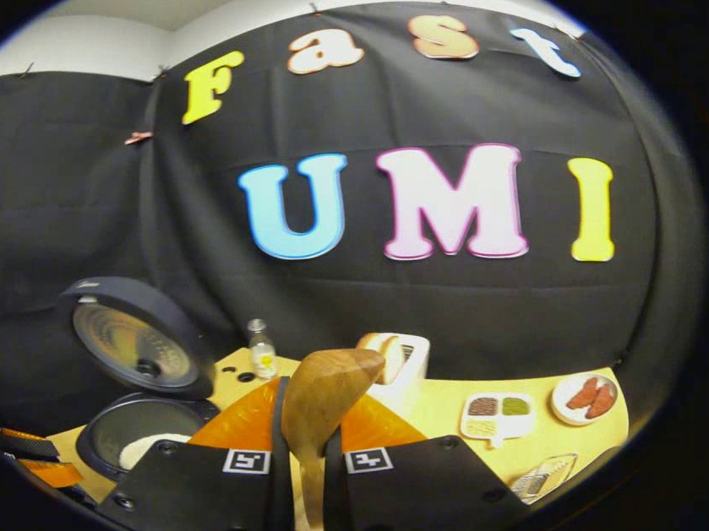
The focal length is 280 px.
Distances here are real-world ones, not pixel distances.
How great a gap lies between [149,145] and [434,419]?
1421mm

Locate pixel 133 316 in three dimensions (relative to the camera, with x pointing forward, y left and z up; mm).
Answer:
(227, 248, -70)

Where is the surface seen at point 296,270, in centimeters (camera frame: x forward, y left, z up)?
(75.6, 16.5, -1.7)

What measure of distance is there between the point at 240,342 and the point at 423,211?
0.77m

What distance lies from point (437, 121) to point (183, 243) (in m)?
0.94

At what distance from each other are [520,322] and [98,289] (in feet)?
2.96

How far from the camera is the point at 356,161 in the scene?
0.67 m

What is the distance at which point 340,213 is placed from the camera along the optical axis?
2.299ft

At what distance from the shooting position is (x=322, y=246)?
72.8 centimetres

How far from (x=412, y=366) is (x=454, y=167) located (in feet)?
1.74

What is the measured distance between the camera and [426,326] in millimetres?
706

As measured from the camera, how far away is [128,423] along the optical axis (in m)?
0.26

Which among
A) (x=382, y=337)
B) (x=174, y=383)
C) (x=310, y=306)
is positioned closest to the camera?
(x=174, y=383)

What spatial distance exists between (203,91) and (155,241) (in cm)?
69.6

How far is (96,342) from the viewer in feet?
0.79

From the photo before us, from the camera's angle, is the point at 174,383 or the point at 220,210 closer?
the point at 174,383

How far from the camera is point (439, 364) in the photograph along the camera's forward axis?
71.2 cm

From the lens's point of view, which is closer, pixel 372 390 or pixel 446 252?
pixel 372 390

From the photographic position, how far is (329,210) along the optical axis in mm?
705

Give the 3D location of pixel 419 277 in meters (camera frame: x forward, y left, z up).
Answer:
(0.688, -0.170, -0.035)

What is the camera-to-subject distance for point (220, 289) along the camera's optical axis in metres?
0.81

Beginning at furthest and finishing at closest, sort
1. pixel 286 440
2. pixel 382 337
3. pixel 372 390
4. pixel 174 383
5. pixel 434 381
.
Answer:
pixel 434 381, pixel 382 337, pixel 372 390, pixel 174 383, pixel 286 440
